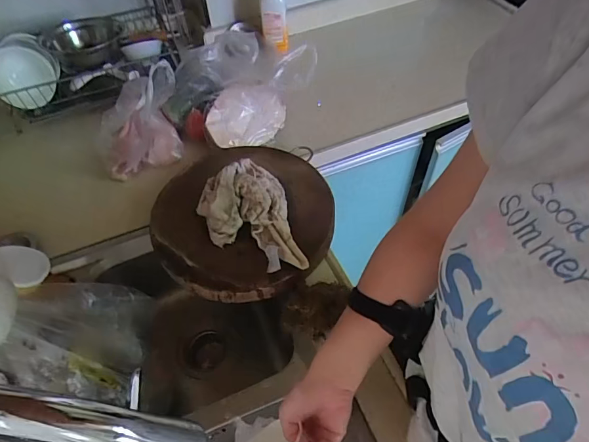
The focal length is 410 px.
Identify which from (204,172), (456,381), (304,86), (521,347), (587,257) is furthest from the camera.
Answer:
(304,86)

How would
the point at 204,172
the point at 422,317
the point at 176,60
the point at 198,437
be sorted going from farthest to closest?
the point at 176,60 > the point at 204,172 > the point at 422,317 > the point at 198,437

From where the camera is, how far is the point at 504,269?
230mm

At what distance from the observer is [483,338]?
0.807 ft

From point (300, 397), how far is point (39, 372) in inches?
11.58

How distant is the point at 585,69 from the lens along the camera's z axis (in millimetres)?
206

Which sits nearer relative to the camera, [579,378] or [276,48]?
[579,378]

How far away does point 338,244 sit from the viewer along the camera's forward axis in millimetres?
1117

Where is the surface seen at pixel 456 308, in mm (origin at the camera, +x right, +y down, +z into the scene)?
(105, 57, 266)

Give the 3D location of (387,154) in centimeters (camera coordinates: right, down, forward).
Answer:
(20.9, -15.0, 92.8)

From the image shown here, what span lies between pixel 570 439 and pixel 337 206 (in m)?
0.82

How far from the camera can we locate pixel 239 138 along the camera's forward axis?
80.4 centimetres

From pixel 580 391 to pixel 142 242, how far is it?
65.6 centimetres

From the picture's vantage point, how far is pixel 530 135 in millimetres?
232

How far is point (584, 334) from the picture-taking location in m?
0.20

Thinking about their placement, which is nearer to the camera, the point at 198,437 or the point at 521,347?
the point at 521,347

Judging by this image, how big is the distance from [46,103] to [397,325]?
33.02 inches

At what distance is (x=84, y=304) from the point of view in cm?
51.8

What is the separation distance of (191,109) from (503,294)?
709mm

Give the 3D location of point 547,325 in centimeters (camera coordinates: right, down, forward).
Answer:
(13.1, 5.4, 21.3)

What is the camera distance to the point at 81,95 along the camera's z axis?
2.948 ft

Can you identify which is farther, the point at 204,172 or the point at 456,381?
the point at 204,172

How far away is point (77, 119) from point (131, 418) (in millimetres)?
842
